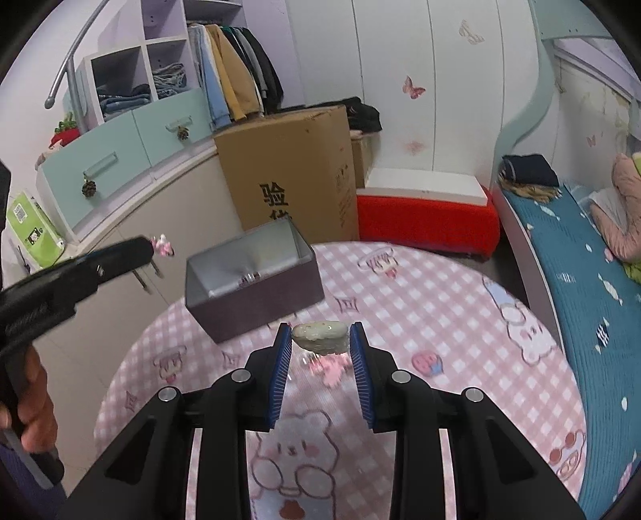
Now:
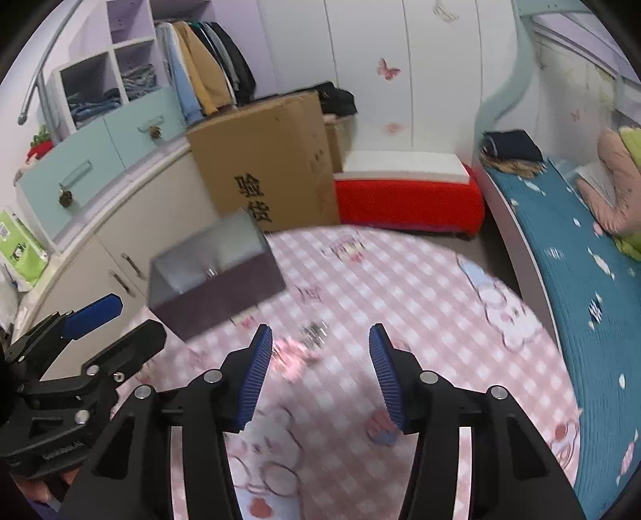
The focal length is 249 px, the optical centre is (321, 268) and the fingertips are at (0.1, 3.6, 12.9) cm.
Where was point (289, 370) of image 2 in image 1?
[328, 376]
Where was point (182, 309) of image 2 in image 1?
[216, 312]
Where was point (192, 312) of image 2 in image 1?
[227, 315]
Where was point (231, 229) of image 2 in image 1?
[271, 236]
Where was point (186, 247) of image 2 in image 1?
[223, 249]
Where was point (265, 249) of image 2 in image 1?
[307, 258]
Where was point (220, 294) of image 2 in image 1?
[258, 299]
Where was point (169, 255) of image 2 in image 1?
[205, 256]
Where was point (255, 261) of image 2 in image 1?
[297, 269]
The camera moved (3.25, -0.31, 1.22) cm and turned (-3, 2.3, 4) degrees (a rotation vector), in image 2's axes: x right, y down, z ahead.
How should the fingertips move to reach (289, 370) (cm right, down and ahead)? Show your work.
Match in image 1: (328, 376)
Lens distortion: too large to triangulate
Depth by eye: about 20.6 cm
Right of the camera: about -2.8 cm
Down from the camera: about 9.1 cm
From the fingertips = (right, down, depth) - fingertips = (-2.8, 9.1, 20.6) - (0.1, 3.6, 12.9) = (-2.9, 5.5, 7.7) cm
If I closed now, would that point be between the fingertips? no
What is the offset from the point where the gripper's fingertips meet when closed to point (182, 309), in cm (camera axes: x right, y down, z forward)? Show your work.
Match in image 1: (216, 312)
Lens distortion: too large to triangulate
Depth by eye: about 21.9 cm
Right of the camera: about -14.1 cm
Down from the camera: about 4.2 cm
From the fingertips = (right, down, depth) - fingertips = (-14.1, 4.2, 21.9) - (0.1, 3.6, 12.9) = (-14.2, 0.6, 9.0) cm
If I closed now, would that point be between the fingertips? no
